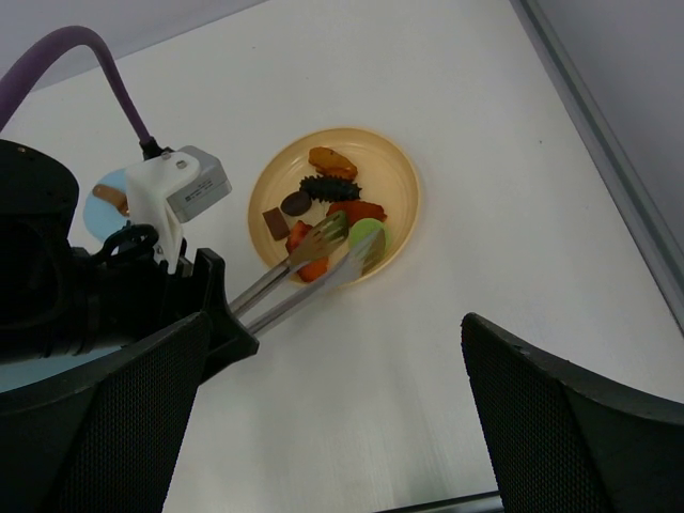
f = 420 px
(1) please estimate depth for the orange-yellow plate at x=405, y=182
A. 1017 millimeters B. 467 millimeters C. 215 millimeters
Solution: B
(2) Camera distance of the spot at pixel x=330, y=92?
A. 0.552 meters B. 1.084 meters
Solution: A
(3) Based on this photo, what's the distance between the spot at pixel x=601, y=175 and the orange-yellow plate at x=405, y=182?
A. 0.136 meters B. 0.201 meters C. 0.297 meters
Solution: B
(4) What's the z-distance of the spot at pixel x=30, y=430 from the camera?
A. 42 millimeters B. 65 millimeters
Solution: B
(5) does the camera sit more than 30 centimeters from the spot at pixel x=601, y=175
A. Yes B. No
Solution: A
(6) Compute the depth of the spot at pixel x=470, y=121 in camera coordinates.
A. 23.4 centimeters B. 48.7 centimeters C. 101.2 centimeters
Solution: B
